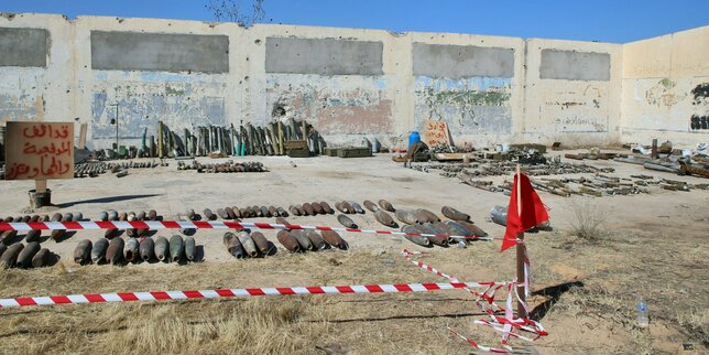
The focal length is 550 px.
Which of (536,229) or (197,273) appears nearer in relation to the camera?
(197,273)

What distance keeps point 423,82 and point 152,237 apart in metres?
15.6

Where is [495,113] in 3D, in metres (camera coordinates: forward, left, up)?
(22.04, -5.70, 2.59)

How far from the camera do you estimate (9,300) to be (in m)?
4.07

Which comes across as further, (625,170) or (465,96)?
(465,96)

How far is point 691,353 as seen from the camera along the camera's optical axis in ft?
12.8

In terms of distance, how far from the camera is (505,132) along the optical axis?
73.2ft

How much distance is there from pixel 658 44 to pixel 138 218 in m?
21.0

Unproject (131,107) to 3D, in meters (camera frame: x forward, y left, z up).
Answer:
(17.74, 7.21, 2.26)

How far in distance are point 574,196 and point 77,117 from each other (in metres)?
14.8

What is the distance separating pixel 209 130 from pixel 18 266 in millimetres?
13278

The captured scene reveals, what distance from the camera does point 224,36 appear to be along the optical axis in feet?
60.6

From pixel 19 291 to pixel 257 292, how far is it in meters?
2.34

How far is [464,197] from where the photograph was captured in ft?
34.4

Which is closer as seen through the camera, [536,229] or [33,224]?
[33,224]

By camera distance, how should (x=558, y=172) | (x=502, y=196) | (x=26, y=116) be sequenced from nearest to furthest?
(x=502, y=196)
(x=558, y=172)
(x=26, y=116)

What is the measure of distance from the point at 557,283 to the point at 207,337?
3388 mm

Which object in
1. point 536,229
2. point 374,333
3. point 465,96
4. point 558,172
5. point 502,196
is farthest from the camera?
point 465,96

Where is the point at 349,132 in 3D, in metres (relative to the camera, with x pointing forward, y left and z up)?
(20.15, 0.18, 1.64)

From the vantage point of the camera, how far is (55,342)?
3847 mm

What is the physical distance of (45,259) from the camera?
5790mm

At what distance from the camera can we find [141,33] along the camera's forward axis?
17.6 m

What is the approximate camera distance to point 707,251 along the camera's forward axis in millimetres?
6667
